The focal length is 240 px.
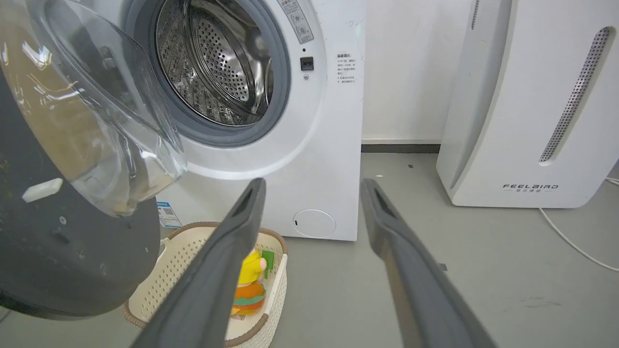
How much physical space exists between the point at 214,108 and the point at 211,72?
131 mm

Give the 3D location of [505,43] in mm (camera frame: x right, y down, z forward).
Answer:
(414, -266, 480)

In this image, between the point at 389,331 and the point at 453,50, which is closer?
the point at 389,331

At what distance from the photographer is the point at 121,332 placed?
52.9 cm

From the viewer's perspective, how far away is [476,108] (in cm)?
58.5

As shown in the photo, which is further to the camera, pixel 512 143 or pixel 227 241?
pixel 512 143

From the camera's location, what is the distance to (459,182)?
0.693 meters

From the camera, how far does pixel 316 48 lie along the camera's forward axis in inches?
15.66

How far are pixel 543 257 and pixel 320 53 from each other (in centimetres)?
73.2

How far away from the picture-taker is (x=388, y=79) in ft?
2.881

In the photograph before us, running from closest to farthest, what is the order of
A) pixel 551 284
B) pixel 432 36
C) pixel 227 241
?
pixel 227 241 < pixel 551 284 < pixel 432 36

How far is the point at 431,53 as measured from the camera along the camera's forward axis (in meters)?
0.804

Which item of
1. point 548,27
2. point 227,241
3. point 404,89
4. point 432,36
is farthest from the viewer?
point 404,89

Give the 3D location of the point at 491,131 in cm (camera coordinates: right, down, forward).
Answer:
(44.4, -9.5, 56.6)

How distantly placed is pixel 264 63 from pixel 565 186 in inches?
37.49

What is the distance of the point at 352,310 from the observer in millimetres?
528

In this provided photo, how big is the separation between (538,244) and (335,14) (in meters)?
0.756

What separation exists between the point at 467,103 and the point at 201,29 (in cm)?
81.5

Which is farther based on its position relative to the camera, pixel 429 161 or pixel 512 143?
pixel 429 161

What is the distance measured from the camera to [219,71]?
823 mm

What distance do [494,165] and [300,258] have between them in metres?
0.576

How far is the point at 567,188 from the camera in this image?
62.3 cm

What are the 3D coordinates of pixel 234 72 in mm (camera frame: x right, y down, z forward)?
(-254, -342, 821)
